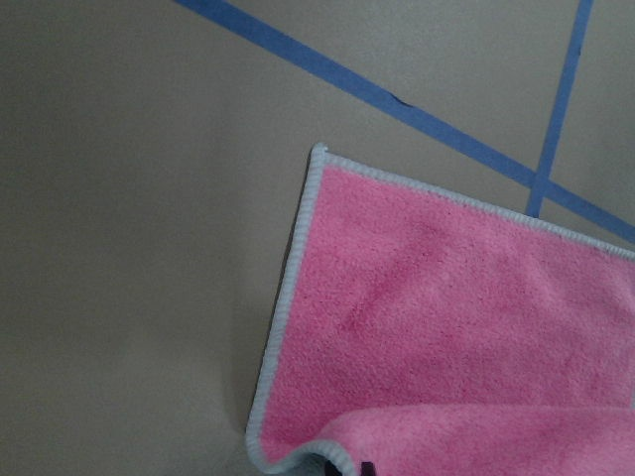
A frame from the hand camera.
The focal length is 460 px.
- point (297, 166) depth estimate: 8 inches
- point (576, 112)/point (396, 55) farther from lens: Point (576, 112)
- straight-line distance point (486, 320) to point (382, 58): 6 inches
